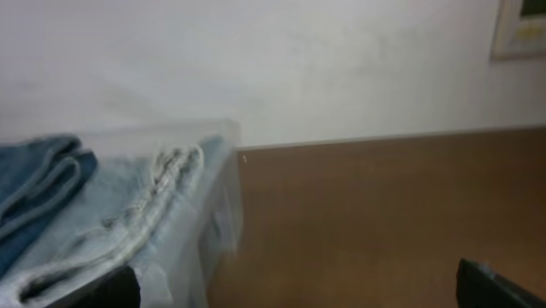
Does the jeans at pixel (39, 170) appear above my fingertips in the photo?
yes
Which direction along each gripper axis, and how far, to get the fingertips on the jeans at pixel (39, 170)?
260 mm left; 63 mm down; 218 mm forward
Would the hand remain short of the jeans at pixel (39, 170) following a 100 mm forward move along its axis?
yes
